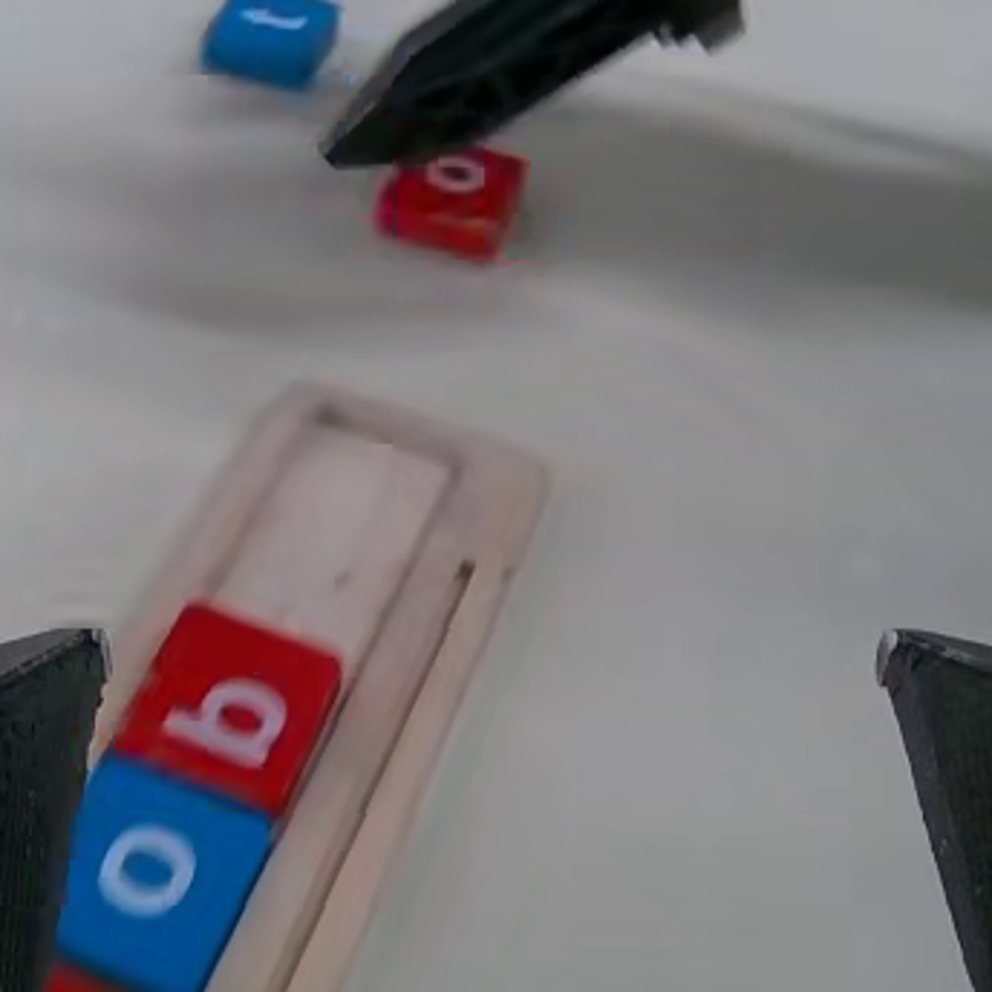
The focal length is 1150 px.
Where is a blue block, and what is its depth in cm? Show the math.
Pixel: (269, 33)
Endpoints: (211, 22), (332, 48)
Size in the image = sqrt((332 - 211)**2 + (48 - 22)**2) = 124 px
Physical size ~ 3.1 cm
Depth = focal length * physical size / size in the image = 1150 * 3.1 / 124 = 28.8 cm
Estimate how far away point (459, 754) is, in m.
0.188
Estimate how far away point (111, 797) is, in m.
0.181
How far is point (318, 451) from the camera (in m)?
0.223
